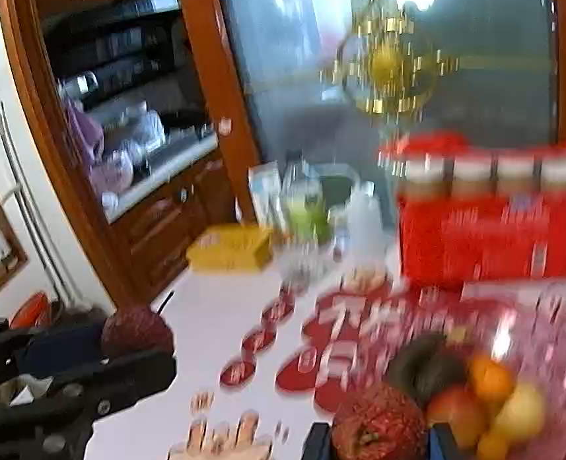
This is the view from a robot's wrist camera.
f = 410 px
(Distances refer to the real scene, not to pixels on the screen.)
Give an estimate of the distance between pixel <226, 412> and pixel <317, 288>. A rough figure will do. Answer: approx 27 cm
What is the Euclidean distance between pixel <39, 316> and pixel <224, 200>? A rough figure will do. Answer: About 107 cm apart.
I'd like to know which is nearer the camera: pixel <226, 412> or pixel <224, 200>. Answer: pixel <226, 412>
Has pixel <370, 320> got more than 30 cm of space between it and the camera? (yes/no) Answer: yes
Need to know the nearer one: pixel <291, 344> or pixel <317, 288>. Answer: Pixel <291, 344> is closer to the camera.
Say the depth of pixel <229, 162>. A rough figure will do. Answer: It's about 90 cm away.
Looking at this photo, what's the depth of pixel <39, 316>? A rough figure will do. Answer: Around 130 cm.
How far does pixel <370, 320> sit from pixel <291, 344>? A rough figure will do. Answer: Just about 12 cm.
